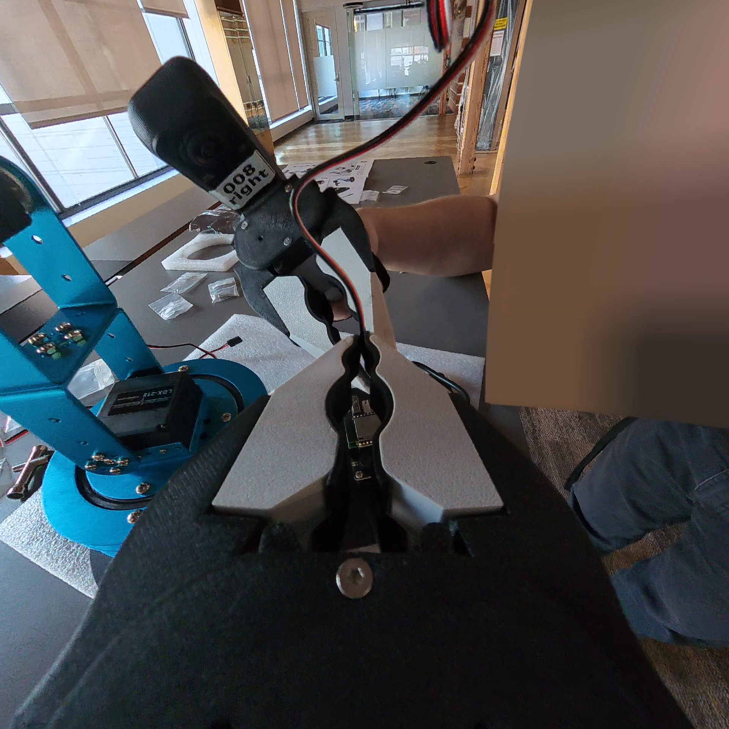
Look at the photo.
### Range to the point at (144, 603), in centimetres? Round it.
5 cm

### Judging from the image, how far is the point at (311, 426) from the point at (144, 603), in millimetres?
46 mm

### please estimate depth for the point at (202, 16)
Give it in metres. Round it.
4.25 m

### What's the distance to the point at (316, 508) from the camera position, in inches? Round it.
3 in

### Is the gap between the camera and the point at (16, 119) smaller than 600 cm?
yep

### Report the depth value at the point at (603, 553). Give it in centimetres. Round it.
86 cm

